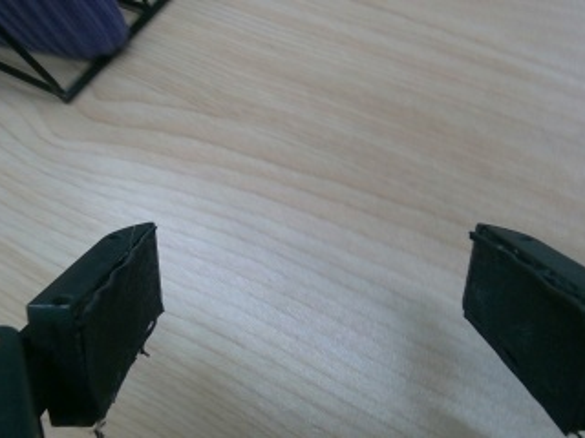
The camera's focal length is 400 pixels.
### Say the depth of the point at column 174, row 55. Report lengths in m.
0.184 m

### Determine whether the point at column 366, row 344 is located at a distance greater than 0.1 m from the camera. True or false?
True

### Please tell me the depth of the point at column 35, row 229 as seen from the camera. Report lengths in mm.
145 mm

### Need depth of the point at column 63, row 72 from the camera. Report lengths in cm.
18.3 cm

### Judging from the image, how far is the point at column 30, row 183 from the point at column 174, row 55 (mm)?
85 mm

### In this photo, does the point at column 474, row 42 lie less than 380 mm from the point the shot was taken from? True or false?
True

